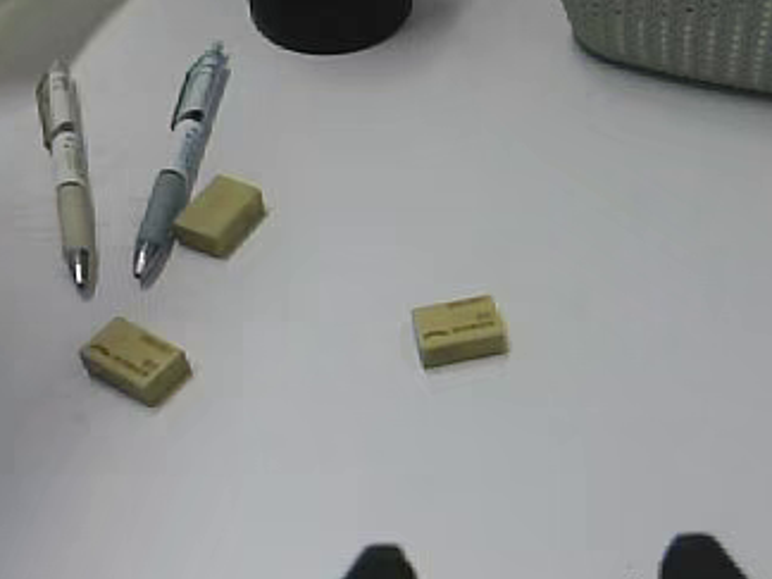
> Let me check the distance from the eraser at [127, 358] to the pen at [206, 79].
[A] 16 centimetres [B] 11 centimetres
A
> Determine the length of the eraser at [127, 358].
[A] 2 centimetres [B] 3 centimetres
B
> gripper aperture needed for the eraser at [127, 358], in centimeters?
2 centimetres
